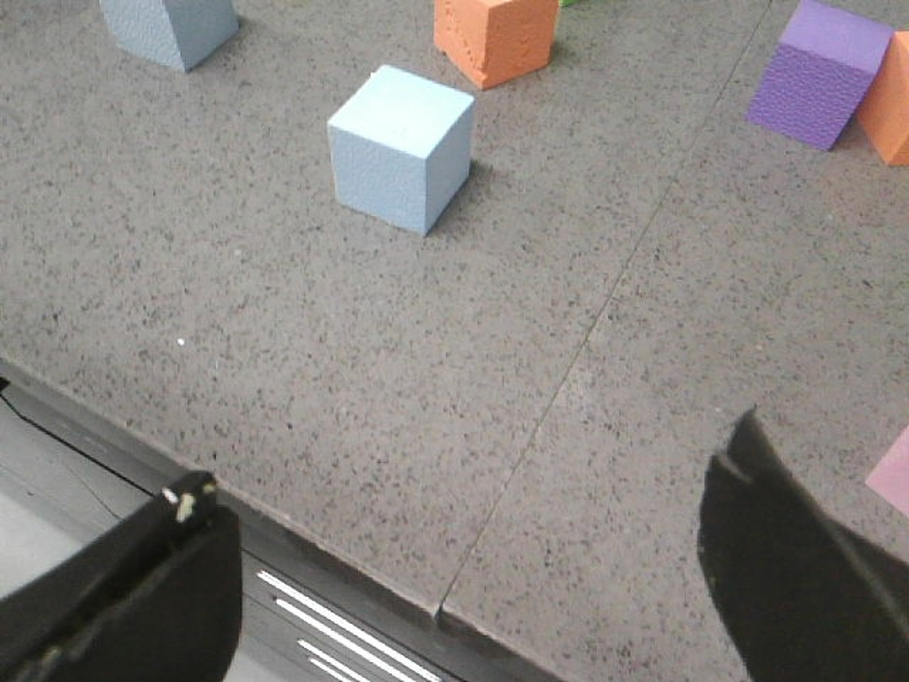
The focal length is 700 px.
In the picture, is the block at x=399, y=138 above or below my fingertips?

Above

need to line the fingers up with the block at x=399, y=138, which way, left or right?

Left

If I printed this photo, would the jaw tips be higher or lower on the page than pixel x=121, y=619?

Higher

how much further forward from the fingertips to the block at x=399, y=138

~27.7 centimetres

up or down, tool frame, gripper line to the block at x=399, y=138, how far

3.4 centimetres up

